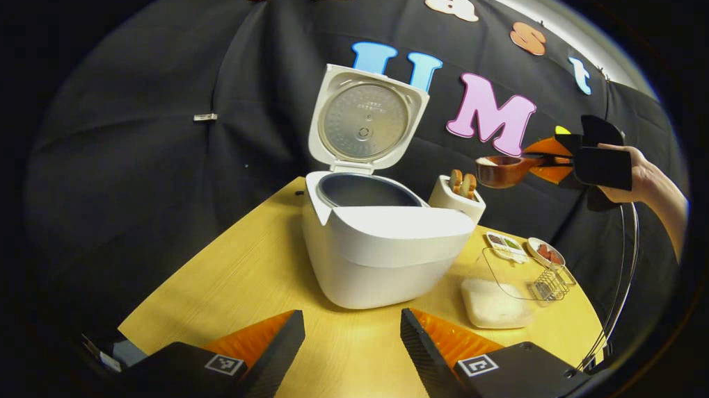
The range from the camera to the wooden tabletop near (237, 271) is 34.7 cm.
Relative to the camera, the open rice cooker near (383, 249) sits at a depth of 24.6 cm.
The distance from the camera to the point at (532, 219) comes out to 80.0 cm.
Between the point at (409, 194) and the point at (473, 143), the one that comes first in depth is the point at (409, 194).
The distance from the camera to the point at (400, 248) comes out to 25.1 cm.
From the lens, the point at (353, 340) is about 26.8 cm away.
